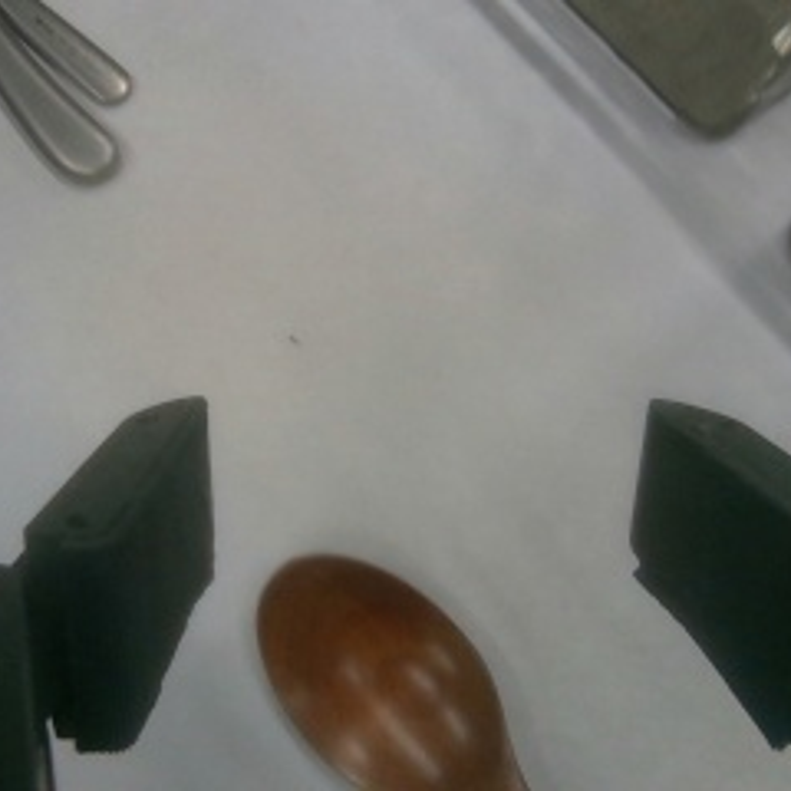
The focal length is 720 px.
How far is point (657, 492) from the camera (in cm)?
9.6
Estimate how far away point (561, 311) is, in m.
0.199
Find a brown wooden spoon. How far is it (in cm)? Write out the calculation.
Position in the image: (387, 683)
Endpoints: (284, 712), (479, 652)
Size in the image = sqrt((479 - 284)^2 + (712 - 652)^2) = 204 px
Real size: about 4.5 cm
Distance = focal length * real size / size in the image = 720 * 4.5 / 204 = 15.9 cm
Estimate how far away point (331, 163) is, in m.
0.211
